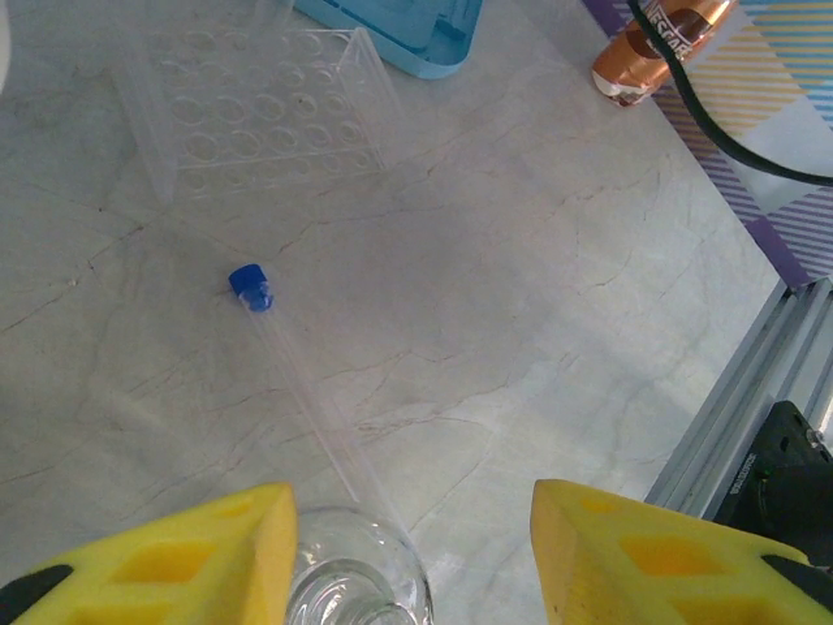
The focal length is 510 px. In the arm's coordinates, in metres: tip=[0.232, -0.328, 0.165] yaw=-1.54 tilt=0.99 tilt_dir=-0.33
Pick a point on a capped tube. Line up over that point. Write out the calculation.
Capped tube: pixel (314, 404)
Spot straight below the gripper: (245, 535)
Gap right in the picture: about 0.024 m
Gap up in the picture: about 0.057 m
Picture right, in the arm's axes = (cos(yaw), sin(yaw)) = (cos(-1.54), sin(-1.54)) = (0.031, -1.000)
Picture up, in the arm's axes = (-sin(yaw), cos(yaw)) = (1.000, 0.031)
Move = gap right * picture right + gap up * picture up = 0.024 * (0.031, -1.000) + 0.057 * (1.000, 0.031) = (0.058, -0.022) m
New position = tip + move = (0.232, -0.328) + (0.058, -0.022) = (0.290, -0.350) m
Length of the move = sqrt(0.058^2 + (-0.022)^2) = 0.062 m
Lined up before moving (within 0.02 m)? 0.062 >= 0.02, so no
